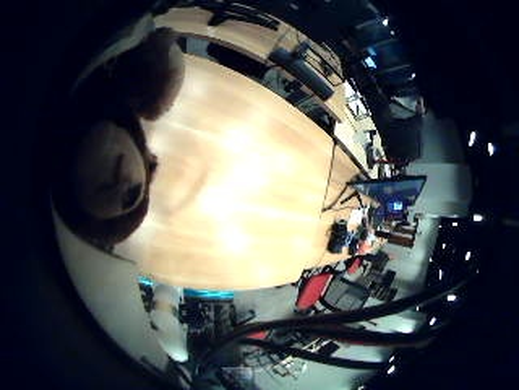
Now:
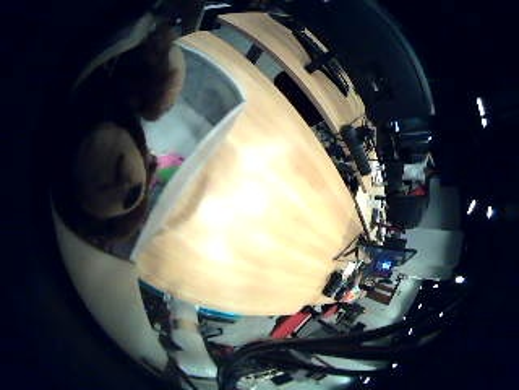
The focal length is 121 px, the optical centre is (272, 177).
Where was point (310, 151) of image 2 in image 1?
[236, 90]
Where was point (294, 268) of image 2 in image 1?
[262, 227]
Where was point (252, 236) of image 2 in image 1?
[185, 196]
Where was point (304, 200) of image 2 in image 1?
[242, 143]
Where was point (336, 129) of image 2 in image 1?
[262, 57]
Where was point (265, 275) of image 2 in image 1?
[223, 240]
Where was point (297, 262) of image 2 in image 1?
[263, 219]
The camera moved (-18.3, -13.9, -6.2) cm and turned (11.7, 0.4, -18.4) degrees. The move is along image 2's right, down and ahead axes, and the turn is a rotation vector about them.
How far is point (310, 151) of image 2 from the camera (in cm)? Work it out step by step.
In image 1: (236, 90)
Lens distortion: too large to triangulate
Depth by eye: about 45.4 cm
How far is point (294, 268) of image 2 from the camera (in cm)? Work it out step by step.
In image 1: (262, 227)
Lens distortion: too large to triangulate
Depth by eye: about 40.5 cm
